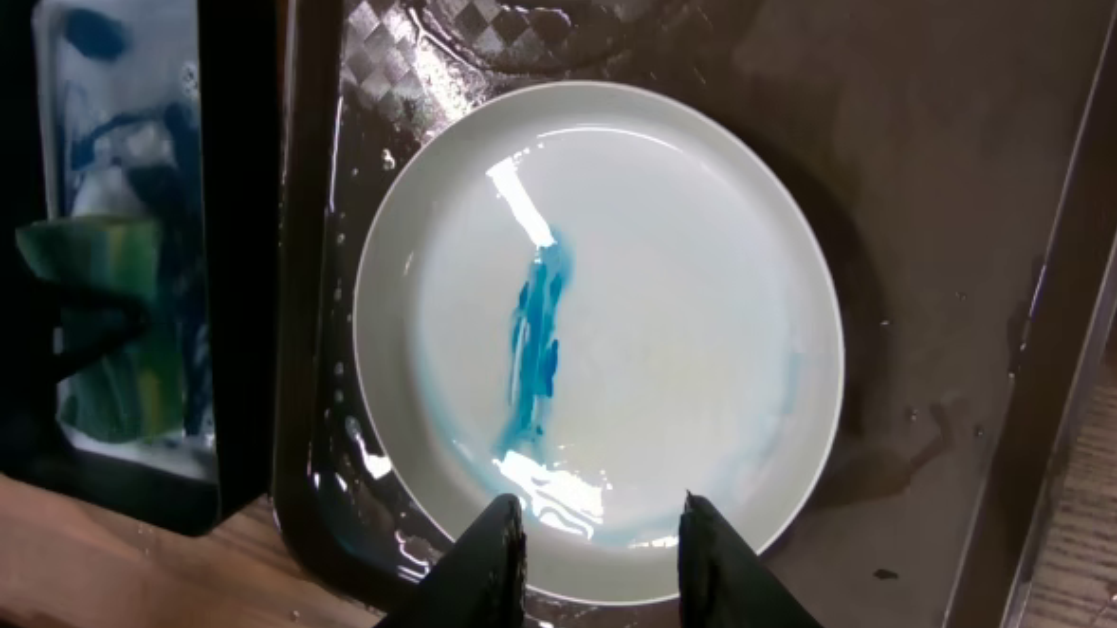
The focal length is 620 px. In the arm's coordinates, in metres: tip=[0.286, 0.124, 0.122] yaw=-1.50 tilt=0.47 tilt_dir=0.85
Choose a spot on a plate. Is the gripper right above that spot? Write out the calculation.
Plate: pixel (645, 283)
Where the gripper would land: (728, 364)
Offset right in the image ≈ -0.031 m
Offset up in the image ≈ 0.027 m
Image right, in the arm's axes = (cos(yaw), sin(yaw)) = (cos(-1.50), sin(-1.50)) = (0.071, -0.997)
Image up, in the arm's axes = (-sin(yaw), cos(yaw)) = (0.997, 0.071)
Move = offset right × image right + offset up × image up = -0.031 × (0.071, -0.997) + 0.027 × (0.997, 0.071) = (0.025, 0.033) m
Goal = tip + move = (0.286, 0.124) + (0.025, 0.033) = (0.311, 0.157) m
Length of the move = √(0.025² + 0.033²) = 0.041 m
Lined up (within 0.02 m)? 0.041 ≥ 0.02, so no
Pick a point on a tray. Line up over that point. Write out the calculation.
Tray: pixel (949, 147)
Where the gripper would land: (728, 364)
Offset right in the image ≈ 0.064 m
Offset up in the image ≈ 0.073 m
Image right, in the arm's axes = (cos(yaw), sin(yaw)) = (cos(-1.50), sin(-1.50)) = (0.071, -0.997)
Image up, in the arm's axes = (-sin(yaw), cos(yaw)) = (0.997, 0.071)
Move = offset right × image right + offset up × image up = 0.064 × (0.071, -0.997) + 0.073 × (0.997, 0.071) = (0.077, -0.059) m
Goal = tip + move = (0.286, 0.124) + (0.077, -0.059) = (0.363, 0.065) m
Length of the move = √(0.077² + (-0.059)²) = 0.097 m
Lined up before the move (within 0.02 m)? 0.097 ≥ 0.02, so no
